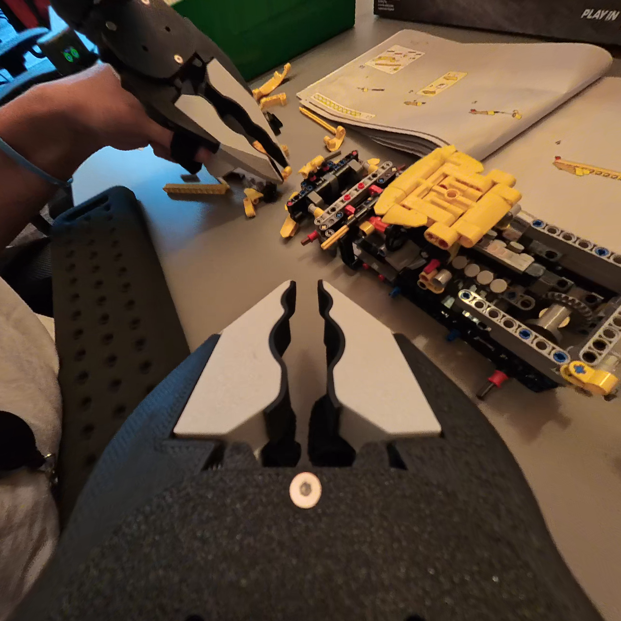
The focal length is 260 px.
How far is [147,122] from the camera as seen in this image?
22.5 cm

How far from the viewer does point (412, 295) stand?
0.18m

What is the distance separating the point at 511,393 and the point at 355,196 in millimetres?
175

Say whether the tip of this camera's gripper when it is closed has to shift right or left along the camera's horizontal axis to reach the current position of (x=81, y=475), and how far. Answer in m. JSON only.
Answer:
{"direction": "left", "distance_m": 0.143}

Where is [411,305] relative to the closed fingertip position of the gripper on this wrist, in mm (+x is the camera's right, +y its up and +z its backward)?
(76, -11, -40)

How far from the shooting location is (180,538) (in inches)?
1.72

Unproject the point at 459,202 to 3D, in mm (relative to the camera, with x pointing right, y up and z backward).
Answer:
(82, 60, -144)

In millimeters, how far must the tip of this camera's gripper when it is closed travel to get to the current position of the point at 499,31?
441

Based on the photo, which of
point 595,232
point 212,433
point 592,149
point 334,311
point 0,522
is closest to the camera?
point 212,433

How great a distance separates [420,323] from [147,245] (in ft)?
0.88

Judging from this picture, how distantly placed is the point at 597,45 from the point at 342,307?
435 mm

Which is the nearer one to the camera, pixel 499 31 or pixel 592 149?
pixel 592 149

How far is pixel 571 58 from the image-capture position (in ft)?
0.80

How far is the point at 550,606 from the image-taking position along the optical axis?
3.7 centimetres

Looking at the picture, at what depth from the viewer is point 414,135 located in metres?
0.23

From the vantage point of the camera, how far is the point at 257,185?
10.78 inches

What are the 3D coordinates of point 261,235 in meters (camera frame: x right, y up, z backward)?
(-0.048, 0.074, -0.255)

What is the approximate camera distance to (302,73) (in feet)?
1.25

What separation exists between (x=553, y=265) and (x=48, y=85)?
40.8 cm

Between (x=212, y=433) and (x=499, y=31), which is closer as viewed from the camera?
(x=212, y=433)

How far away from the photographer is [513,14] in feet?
0.99

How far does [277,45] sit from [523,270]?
0.47 m

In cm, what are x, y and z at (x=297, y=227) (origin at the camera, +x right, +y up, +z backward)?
(-1.3, 7.8, -24.5)

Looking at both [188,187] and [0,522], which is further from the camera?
[188,187]

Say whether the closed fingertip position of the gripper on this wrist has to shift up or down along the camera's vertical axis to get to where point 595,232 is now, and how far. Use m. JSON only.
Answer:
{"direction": "up", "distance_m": 0.040}

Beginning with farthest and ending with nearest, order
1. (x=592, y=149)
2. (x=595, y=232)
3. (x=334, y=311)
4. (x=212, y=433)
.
(x=592, y=149), (x=595, y=232), (x=334, y=311), (x=212, y=433)

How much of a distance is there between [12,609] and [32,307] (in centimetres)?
33.0
